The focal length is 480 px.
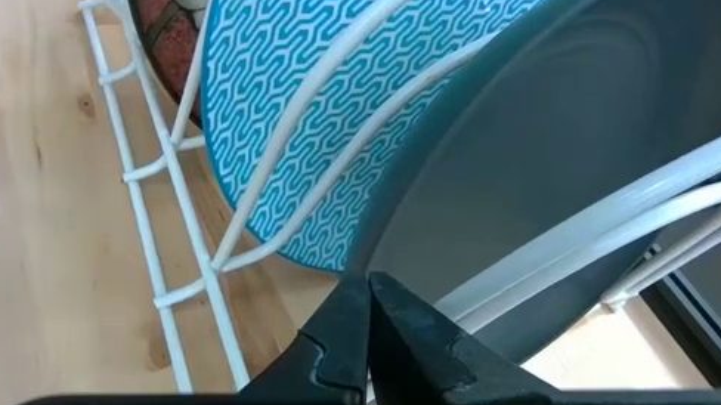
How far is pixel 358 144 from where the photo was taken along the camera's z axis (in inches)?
6.39

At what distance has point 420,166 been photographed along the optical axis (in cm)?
12.2

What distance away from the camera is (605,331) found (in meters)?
0.285

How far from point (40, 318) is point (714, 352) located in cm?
35.5

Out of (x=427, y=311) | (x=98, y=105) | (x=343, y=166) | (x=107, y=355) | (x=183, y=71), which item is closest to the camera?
(x=427, y=311)

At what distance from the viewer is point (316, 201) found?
0.554 ft

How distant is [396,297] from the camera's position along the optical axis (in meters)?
0.091

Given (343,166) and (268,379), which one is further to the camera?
(343,166)

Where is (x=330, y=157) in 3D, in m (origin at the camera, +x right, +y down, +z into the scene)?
(-0.011, -0.016, 0.171)

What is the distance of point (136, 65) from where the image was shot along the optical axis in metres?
0.276

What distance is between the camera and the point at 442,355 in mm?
69

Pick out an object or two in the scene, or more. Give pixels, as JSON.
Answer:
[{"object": "dark dish", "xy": [573, 141]}]

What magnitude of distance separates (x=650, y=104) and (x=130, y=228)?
0.739 feet

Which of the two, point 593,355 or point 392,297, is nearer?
point 392,297

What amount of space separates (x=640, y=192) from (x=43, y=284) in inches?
8.67

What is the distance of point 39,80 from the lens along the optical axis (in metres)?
0.259

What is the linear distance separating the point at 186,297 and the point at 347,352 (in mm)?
166

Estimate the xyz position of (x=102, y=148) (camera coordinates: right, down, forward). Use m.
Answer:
(-0.136, -0.029, 0.248)
